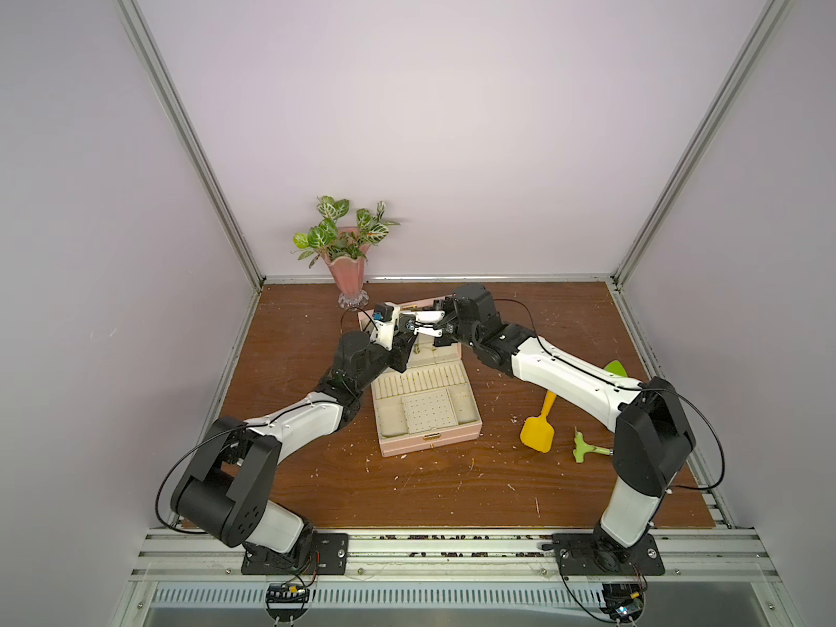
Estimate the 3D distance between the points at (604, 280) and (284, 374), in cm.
102.9
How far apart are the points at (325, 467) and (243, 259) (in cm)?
68.1
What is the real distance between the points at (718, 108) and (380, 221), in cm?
79.4
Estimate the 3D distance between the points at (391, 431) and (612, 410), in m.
0.507
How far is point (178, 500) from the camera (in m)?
0.452
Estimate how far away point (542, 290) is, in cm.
121.1
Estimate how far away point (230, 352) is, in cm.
112.5
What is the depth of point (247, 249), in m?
1.178
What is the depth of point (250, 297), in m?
1.266
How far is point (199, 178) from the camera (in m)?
0.958
